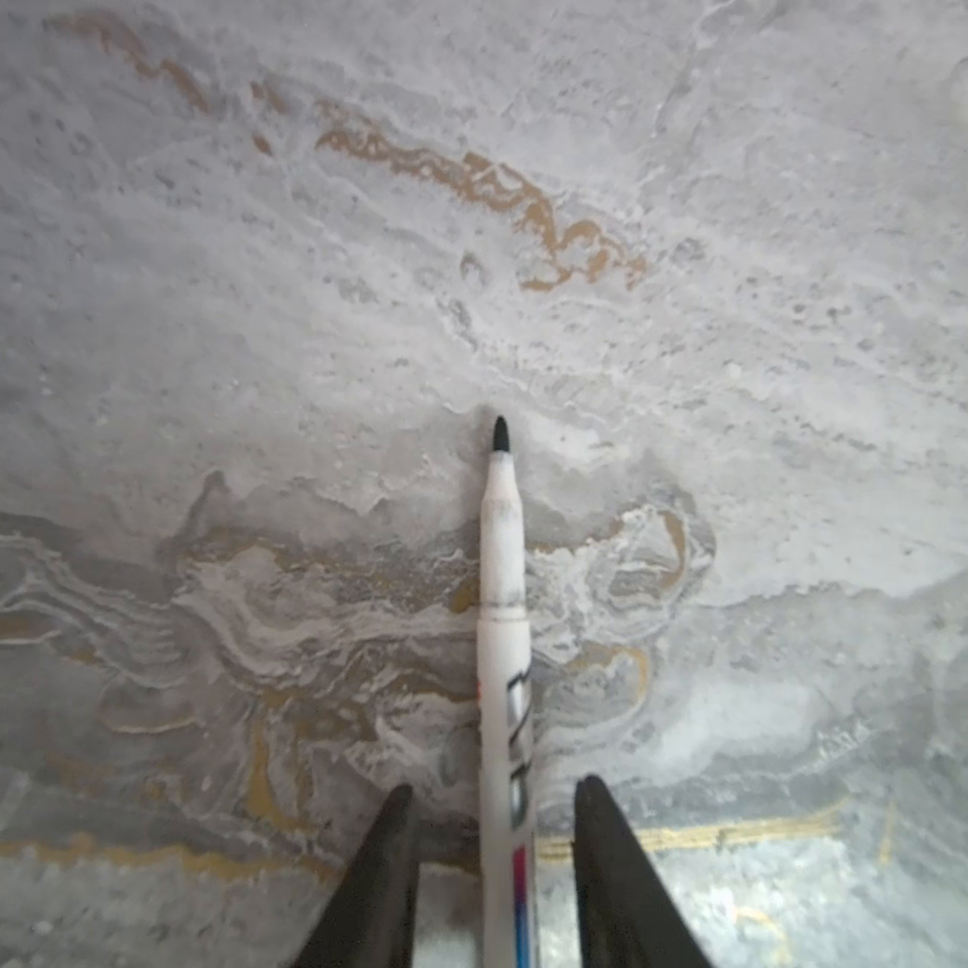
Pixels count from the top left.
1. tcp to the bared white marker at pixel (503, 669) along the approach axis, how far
10 mm
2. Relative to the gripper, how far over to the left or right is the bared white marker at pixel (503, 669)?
Right by 1 mm
